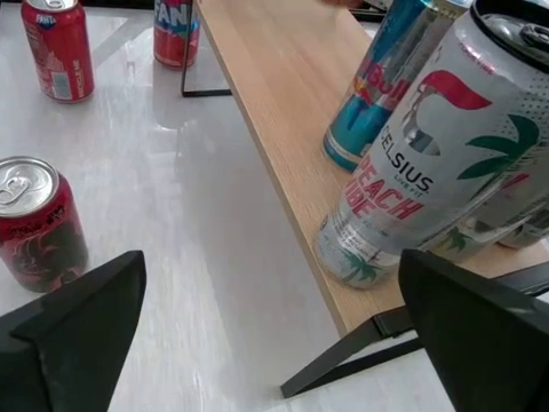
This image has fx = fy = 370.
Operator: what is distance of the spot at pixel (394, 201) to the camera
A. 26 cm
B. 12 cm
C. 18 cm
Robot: C
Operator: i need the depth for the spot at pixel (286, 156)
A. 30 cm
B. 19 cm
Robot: A
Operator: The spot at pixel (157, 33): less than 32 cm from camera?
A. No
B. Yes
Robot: A
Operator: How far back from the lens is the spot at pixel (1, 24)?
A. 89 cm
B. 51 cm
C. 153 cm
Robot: B
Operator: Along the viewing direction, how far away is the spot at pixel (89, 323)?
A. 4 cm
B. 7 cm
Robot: B
